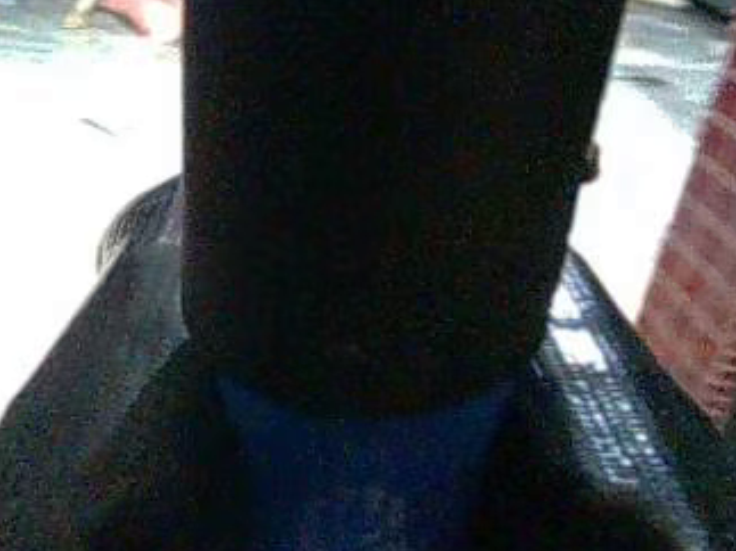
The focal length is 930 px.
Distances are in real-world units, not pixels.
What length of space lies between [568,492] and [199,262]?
28 millimetres

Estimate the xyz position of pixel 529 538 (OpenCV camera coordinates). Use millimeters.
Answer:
(11, 18, 68)

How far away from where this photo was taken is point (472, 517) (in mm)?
72

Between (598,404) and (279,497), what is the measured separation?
0.022 m

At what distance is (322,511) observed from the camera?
0.210ft

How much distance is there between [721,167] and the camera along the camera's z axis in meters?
0.995

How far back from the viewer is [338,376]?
2.48 inches

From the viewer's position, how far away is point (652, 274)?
111.0 centimetres

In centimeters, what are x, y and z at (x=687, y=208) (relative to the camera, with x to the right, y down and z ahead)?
(33.8, -7.7, 105.4)

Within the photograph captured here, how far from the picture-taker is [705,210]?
1.021 metres

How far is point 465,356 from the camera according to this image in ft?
0.207

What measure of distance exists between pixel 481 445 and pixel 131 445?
25mm

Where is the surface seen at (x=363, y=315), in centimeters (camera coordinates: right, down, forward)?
(0.0, 0.2, 6.1)

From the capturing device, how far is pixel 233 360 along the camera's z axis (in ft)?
0.204

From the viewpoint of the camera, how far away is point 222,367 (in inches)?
2.44
